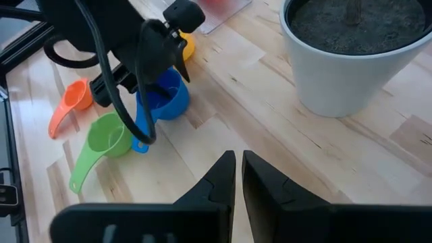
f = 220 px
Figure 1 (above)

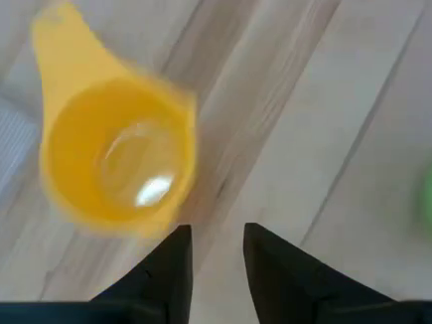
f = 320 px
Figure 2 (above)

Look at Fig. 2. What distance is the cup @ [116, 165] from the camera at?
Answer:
19.5cm
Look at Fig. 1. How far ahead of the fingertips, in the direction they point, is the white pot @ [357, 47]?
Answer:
11.5cm
